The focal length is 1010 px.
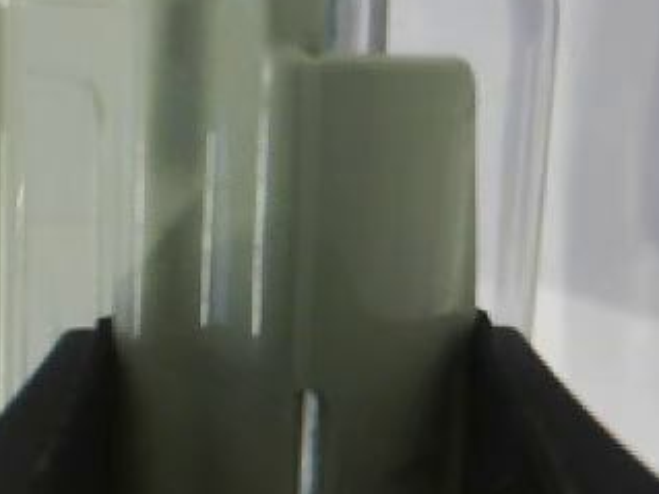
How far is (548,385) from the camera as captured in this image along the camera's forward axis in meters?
0.100

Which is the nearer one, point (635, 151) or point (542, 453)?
point (542, 453)

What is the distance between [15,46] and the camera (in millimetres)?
138

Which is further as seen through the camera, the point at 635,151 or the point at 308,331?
the point at 635,151

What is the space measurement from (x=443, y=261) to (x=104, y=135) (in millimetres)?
41

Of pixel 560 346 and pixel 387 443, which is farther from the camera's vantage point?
pixel 560 346

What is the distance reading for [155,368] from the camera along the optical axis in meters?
0.104

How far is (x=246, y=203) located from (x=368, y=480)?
0.031 m

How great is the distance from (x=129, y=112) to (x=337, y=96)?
0.024 m

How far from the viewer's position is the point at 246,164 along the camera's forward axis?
0.094 m

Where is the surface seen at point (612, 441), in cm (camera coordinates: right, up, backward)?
(2.5, -1.7, -9.1)

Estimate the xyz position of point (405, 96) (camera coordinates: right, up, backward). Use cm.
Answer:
(0.7, 1.5, -9.7)

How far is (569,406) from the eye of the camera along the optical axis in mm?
97

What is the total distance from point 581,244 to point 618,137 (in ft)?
0.079

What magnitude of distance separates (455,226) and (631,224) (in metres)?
0.111

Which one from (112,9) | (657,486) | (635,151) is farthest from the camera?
(635,151)

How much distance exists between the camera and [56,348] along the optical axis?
0.347 feet

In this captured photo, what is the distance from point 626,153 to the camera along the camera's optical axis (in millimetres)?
203

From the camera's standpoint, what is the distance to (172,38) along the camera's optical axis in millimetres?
98

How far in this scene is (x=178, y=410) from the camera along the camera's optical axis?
0.336 ft

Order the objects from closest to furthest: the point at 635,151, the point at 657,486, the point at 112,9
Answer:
1. the point at 657,486
2. the point at 112,9
3. the point at 635,151

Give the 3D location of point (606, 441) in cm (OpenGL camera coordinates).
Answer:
(2.4, -1.7, -9.1)
